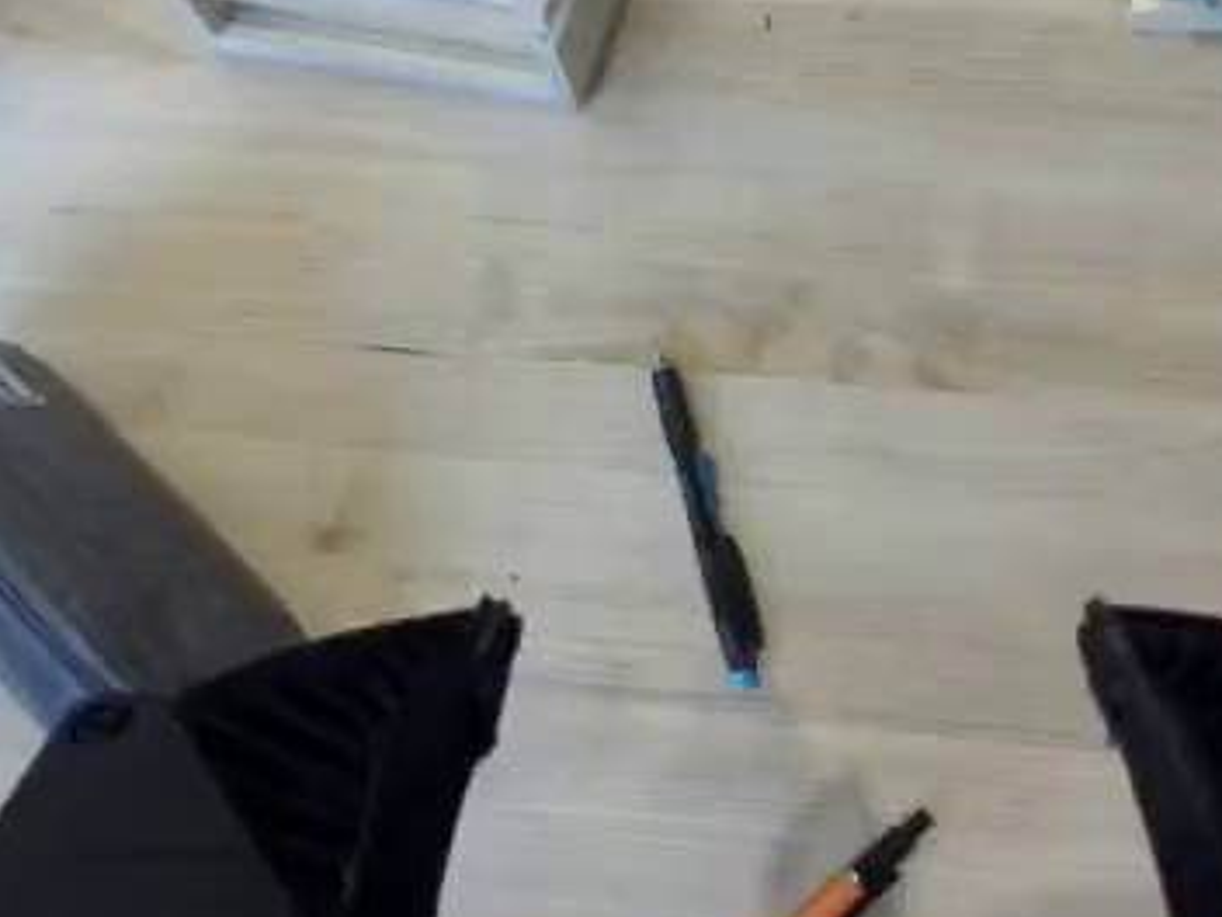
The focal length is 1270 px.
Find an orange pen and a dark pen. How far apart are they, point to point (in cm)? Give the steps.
Orange pen: pixel (866, 880), depth ≈ 45.2 cm
Dark pen: pixel (727, 585), depth ≈ 48.8 cm
Offset across the image ≈ 11.5 cm
Depth offset = 48.8 - 45.2 = 3.6 cm
Straight-line distance = √(offset across the image² + depth offset²) = √(11.5² + 3.6²) = 12.1 cm
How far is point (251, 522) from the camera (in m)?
0.52
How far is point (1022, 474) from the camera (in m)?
0.50
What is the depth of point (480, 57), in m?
0.57
